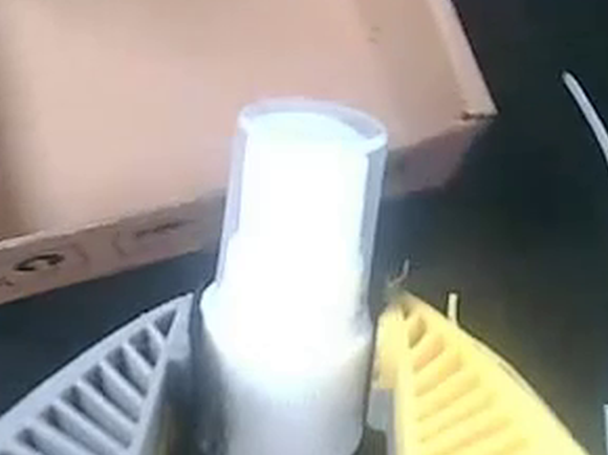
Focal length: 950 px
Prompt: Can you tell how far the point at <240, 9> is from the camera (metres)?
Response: around 0.339 metres

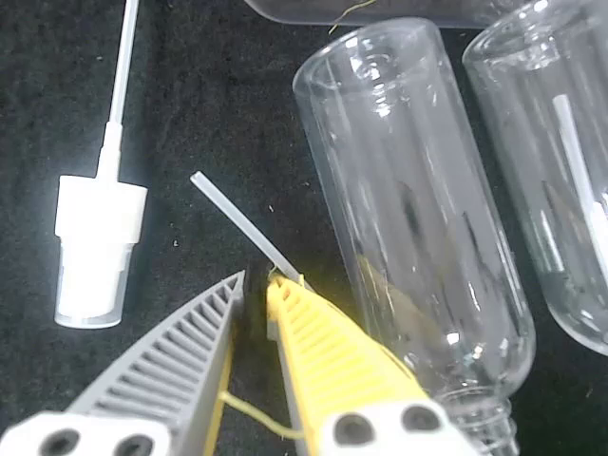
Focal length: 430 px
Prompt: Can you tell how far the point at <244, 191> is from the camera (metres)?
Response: around 0.144 metres

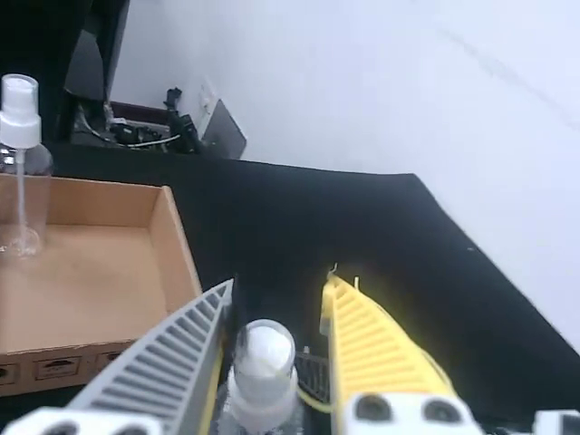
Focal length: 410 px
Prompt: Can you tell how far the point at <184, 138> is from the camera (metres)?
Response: around 1.596 metres

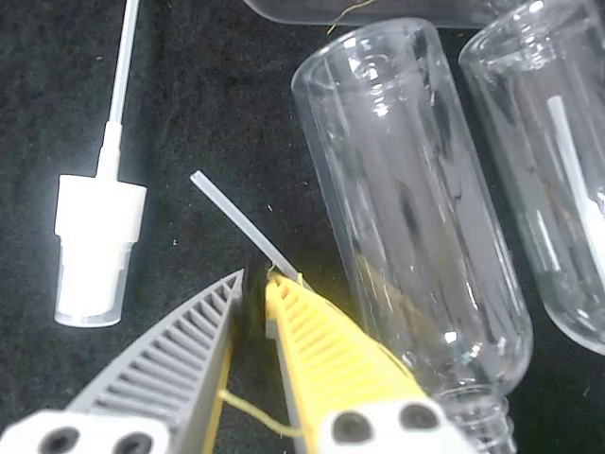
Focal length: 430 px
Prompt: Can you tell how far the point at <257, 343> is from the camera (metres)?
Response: around 0.136 metres

